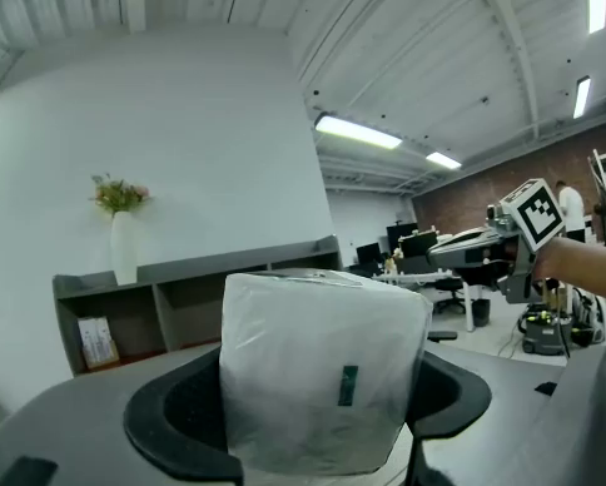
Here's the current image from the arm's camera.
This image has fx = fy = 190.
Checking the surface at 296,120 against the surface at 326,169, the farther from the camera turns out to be the surface at 326,169.
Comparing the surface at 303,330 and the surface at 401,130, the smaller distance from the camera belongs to the surface at 303,330.
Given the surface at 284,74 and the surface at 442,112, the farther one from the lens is the surface at 442,112.
